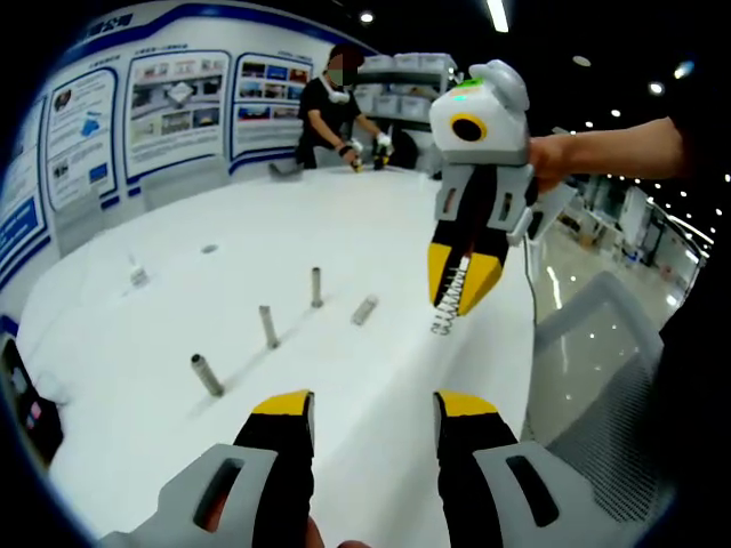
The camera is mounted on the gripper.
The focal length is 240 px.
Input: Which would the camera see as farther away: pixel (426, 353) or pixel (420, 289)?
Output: pixel (420, 289)
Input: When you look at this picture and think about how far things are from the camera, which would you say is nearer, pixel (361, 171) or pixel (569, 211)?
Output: pixel (361, 171)
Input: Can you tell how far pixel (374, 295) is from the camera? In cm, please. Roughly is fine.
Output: 36
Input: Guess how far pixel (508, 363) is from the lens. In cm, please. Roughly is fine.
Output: 27
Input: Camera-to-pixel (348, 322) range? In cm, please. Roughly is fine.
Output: 31
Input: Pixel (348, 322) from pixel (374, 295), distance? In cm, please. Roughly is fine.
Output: 7
